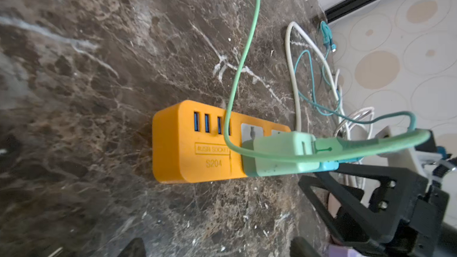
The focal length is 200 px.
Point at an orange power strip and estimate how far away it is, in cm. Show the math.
Location: (192, 156)
Edges: (221, 108), (222, 179)
Apparent size = √((222 - 221)² + (179 - 108)²) = 71 px
Actual size ≈ 4.7 cm
Distance from the camera = focal length · actual size / apparent size = 200 · 4.7 / 71 = 13.2 cm
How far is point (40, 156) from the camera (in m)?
0.094
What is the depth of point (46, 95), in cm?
9.9
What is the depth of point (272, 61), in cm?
29.2
